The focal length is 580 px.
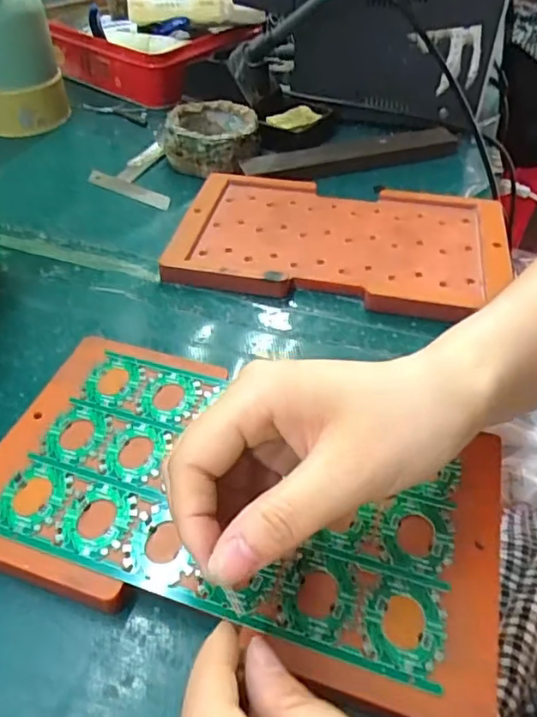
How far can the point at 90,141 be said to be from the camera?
0.558 meters

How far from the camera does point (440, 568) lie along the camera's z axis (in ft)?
0.825

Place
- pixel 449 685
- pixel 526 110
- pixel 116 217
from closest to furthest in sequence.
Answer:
1. pixel 449 685
2. pixel 116 217
3. pixel 526 110

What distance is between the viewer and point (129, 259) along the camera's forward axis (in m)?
0.429

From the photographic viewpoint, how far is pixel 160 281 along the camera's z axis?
41.2 cm

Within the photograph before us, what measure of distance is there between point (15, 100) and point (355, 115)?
0.336 metres

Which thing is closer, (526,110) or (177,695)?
(177,695)

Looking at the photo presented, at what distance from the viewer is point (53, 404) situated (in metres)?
0.309

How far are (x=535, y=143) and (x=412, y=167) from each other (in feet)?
2.673

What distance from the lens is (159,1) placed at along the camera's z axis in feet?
2.018

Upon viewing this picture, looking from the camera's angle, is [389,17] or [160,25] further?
[160,25]

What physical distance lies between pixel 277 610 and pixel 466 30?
514 millimetres

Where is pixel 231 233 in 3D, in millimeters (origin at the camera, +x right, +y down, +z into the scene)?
(-29, -96, 438)

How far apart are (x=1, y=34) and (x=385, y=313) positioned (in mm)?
446

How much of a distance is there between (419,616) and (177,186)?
396 millimetres

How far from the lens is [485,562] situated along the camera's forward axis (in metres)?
0.255

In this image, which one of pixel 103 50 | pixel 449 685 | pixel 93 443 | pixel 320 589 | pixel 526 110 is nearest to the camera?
pixel 449 685

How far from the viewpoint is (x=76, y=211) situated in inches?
18.59

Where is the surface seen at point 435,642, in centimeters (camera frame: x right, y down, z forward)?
(6.3, 10.8, 22.9)

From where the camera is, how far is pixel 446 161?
560mm

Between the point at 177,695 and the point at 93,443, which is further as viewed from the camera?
the point at 93,443

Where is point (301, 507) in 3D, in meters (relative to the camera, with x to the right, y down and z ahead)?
(0.010, 0.048, 0.189)

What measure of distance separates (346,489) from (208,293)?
0.772ft
